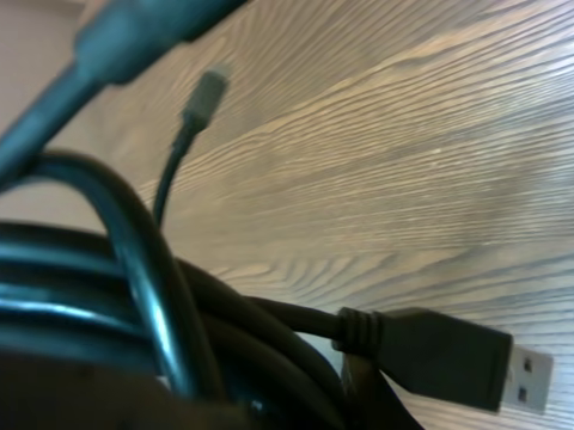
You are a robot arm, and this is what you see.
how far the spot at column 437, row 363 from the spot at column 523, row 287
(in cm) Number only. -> 21.1
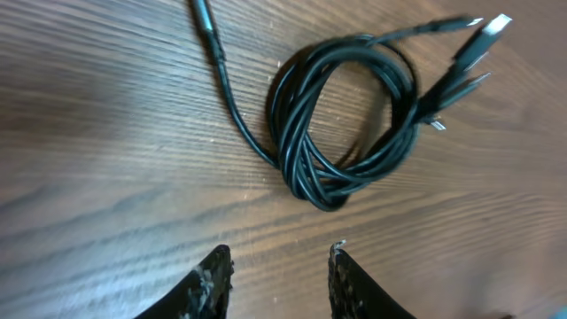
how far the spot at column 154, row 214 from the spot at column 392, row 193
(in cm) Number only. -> 19.6
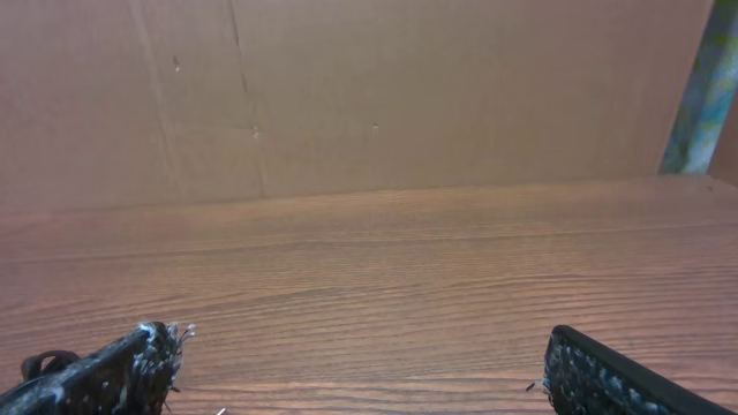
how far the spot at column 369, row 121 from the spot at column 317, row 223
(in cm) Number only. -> 18.1
